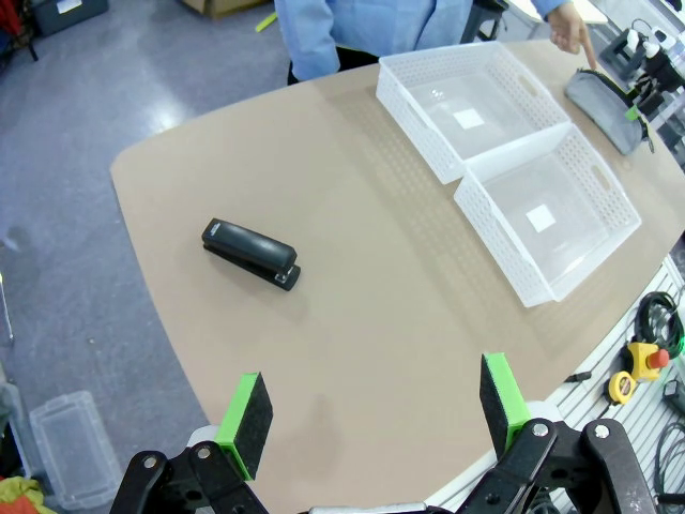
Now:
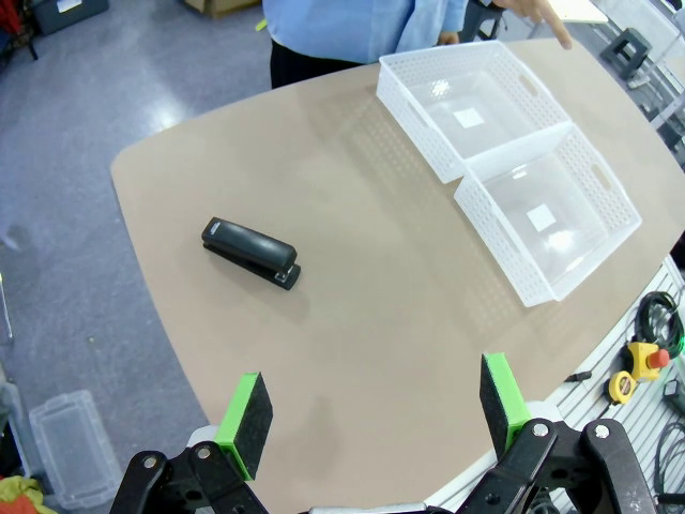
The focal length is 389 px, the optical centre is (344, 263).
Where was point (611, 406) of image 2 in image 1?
[611, 406]
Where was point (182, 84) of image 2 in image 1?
[182, 84]
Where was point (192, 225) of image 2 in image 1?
[192, 226]
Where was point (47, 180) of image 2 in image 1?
[47, 181]
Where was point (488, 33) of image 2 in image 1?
[488, 34]
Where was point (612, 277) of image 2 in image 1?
[612, 278]
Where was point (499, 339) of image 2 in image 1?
[499, 340]
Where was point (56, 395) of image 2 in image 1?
[56, 396]
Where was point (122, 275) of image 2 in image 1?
[122, 276]
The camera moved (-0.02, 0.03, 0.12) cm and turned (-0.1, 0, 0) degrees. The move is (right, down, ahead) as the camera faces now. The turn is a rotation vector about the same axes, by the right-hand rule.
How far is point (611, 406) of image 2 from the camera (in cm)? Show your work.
Match in image 1: (611, 406)
Lens distortion: too large to triangulate
Estimated depth ≈ 60.3 cm
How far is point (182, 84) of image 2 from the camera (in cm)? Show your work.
Match in image 1: (182, 84)
Lens distortion: too large to triangulate
Estimated depth ≈ 168.5 cm
